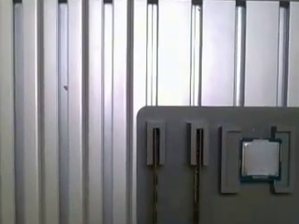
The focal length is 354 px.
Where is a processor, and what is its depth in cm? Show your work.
Pixel: (259, 159)
Opposite edges: (260, 139), (260, 180)
Size in the image = 180 - 139 = 41 px
Real size ≈ 3.5 cm
Distance from the camera = focal length × real size / size in the image = 354 × 3.5 / 41 = 30.2 cm
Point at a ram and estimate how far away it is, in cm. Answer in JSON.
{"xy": [196, 192], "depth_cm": 31.0}
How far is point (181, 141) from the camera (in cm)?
30.8
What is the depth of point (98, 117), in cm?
31.4
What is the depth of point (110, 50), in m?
0.31
